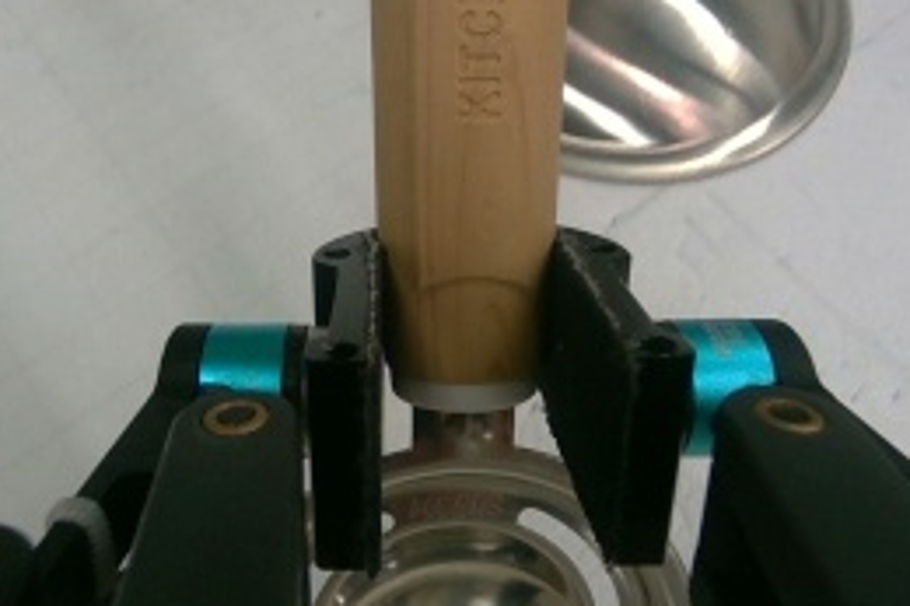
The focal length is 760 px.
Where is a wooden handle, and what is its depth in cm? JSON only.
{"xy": [467, 71], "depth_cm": 9.1}
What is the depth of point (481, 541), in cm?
9.1
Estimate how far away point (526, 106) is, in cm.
9.3
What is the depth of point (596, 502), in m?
0.081
